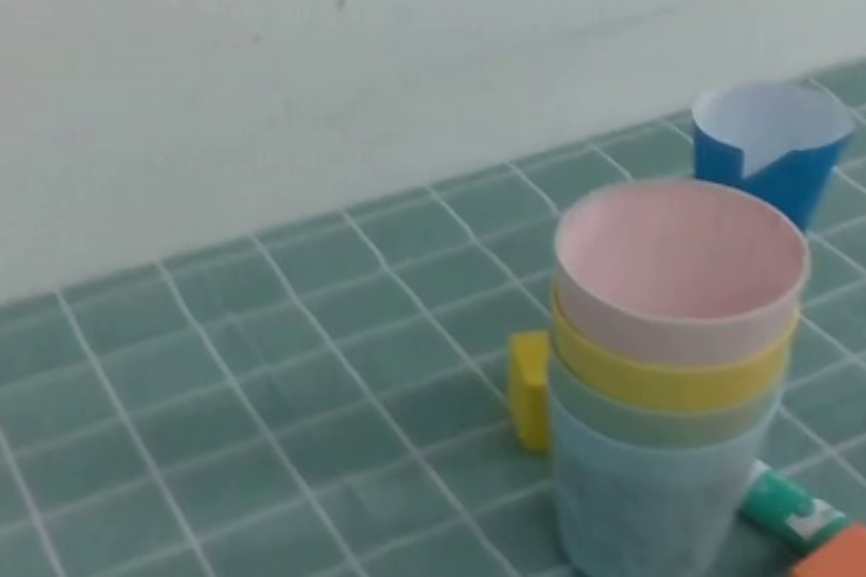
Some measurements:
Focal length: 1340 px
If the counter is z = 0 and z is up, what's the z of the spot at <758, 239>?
Its height is 0.13 metres.
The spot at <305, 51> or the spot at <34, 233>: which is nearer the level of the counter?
It's the spot at <34, 233>.
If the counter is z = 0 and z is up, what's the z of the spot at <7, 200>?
It's 0.05 metres up.
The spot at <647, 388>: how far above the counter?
It's 0.11 metres up.
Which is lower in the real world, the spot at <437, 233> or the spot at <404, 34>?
It's the spot at <437, 233>.
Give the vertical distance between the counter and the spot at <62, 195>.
Its height is 0.05 metres.
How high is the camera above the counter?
The camera is at 0.37 metres.
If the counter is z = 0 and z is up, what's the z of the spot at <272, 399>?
It's 0.00 metres up.
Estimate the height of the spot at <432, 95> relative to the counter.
Its height is 0.05 metres.
